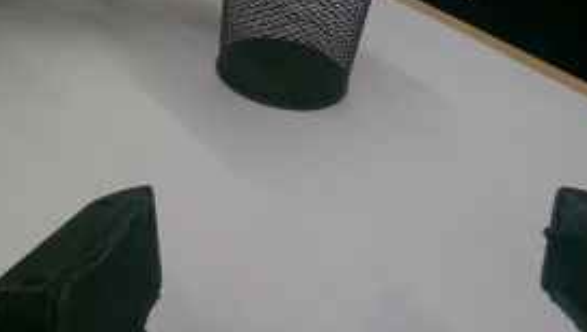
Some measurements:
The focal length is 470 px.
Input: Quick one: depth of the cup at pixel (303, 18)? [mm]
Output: About 238 millimetres.
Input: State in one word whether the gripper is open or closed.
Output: Open
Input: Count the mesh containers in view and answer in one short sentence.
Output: There is one mesh container.
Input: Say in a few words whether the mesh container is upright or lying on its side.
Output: It is upright.
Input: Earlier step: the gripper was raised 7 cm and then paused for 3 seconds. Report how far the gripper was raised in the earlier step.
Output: 7 cm
